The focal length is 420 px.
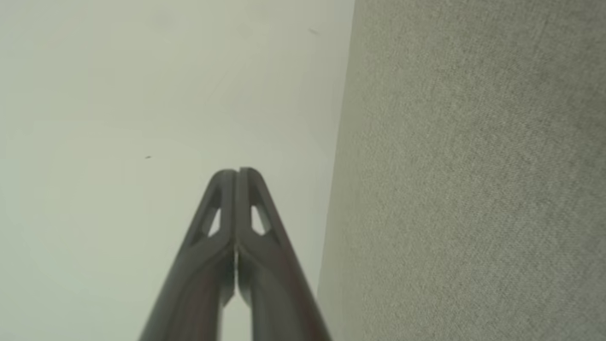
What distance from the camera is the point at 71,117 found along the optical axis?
487 mm

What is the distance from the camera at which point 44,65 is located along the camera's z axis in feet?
1.483

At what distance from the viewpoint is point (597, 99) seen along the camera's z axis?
0.155 metres

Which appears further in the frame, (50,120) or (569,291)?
(50,120)

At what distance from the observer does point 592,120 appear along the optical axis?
6.18 inches

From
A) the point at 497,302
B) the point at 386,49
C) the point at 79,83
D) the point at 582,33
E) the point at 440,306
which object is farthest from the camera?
the point at 79,83

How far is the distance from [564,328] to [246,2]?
444 millimetres

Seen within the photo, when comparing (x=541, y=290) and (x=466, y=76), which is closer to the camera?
(x=541, y=290)

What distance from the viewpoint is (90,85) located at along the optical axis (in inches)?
18.75

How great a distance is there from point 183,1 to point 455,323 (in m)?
0.423

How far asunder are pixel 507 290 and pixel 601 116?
90 millimetres

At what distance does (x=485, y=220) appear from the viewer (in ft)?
0.708

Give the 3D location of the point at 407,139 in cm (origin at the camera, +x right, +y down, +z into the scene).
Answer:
(7.2, -2.2, 30.2)

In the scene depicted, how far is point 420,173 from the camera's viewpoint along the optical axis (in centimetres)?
28.2

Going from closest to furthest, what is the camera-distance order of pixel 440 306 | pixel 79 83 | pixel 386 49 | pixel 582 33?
pixel 582 33
pixel 440 306
pixel 386 49
pixel 79 83

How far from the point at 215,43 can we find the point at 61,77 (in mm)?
188

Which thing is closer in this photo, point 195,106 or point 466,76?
point 466,76

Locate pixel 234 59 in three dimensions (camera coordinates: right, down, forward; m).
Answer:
(-0.085, -0.139, 0.512)

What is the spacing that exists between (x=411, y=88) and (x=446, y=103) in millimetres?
48

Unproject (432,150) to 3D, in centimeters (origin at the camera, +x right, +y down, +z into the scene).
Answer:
(7.9, -1.2, 26.5)

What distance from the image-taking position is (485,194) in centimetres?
21.5

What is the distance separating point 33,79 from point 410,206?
0.441 metres

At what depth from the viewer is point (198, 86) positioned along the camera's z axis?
515 millimetres
